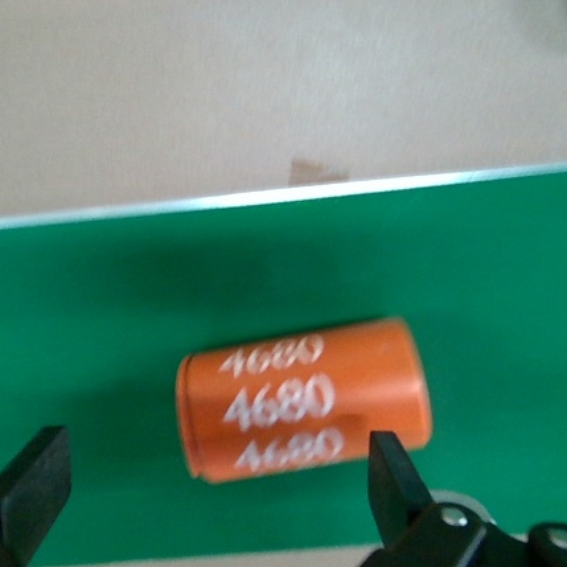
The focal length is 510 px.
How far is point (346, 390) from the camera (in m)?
0.170
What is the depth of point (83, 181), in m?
0.261
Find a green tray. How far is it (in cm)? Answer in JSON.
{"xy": [533, 284], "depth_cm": 18.9}
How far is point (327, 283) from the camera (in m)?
0.191
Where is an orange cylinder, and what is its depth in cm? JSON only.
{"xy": [288, 403], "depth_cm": 17.1}
